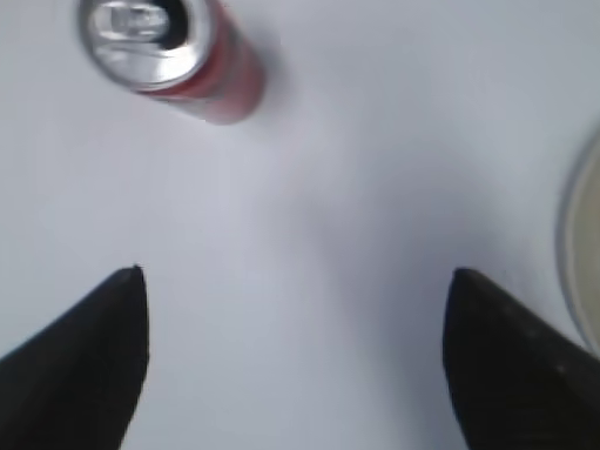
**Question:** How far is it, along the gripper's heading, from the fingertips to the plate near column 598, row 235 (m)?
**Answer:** 0.176 m

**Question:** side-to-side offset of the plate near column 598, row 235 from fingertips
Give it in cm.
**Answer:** Right by 16.7 cm

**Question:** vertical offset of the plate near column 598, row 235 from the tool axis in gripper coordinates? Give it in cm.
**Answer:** Down by 7.8 cm

